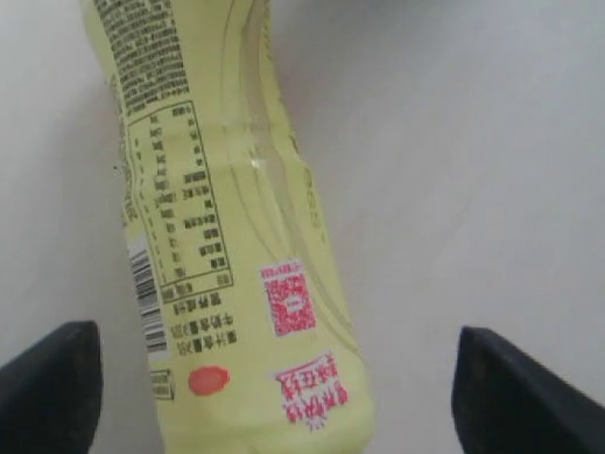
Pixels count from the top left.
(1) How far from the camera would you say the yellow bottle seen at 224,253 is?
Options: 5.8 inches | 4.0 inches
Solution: 5.8 inches
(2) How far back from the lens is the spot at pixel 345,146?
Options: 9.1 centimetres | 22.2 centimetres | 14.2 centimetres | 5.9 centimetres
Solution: 22.2 centimetres
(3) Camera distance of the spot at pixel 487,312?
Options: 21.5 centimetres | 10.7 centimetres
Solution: 21.5 centimetres
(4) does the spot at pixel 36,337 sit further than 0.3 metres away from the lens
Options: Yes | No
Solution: No
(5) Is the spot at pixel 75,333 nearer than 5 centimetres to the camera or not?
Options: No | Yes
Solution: No
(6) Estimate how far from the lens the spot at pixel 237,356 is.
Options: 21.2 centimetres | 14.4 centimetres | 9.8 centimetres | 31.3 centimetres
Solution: 14.4 centimetres
